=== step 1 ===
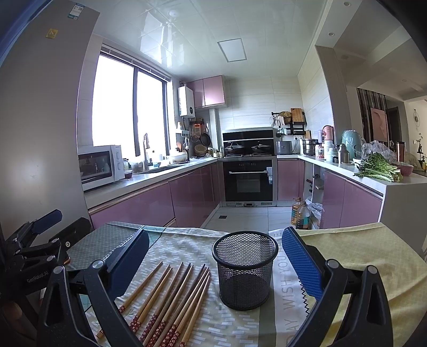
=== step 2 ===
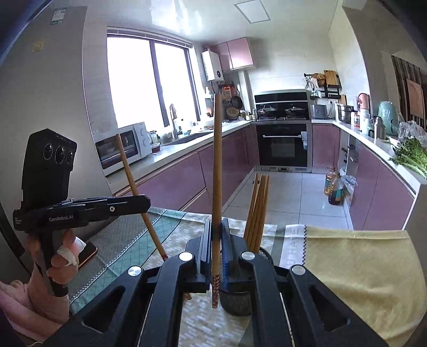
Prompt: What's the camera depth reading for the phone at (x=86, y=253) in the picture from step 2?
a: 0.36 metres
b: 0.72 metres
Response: a: 0.36 metres

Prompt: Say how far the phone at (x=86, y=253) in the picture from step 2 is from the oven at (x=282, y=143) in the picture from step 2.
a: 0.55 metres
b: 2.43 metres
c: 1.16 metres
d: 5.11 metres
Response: b: 2.43 metres

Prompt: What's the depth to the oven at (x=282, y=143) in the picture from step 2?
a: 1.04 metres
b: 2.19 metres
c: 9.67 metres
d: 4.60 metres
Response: b: 2.19 metres

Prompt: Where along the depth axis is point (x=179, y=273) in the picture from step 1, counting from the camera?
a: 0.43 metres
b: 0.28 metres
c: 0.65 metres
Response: b: 0.28 metres

